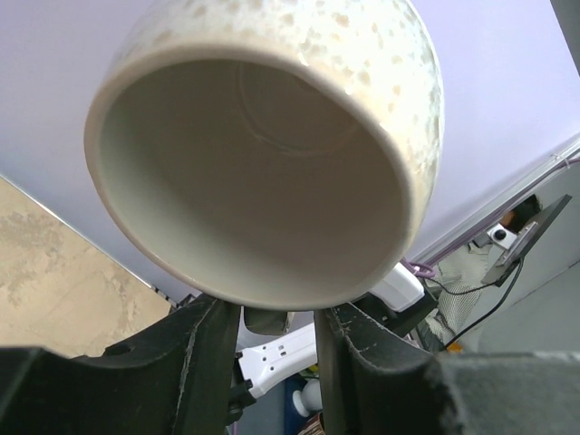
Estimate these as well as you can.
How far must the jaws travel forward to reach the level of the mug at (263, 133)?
That'd be 3.6 cm.
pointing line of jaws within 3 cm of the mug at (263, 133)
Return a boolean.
False
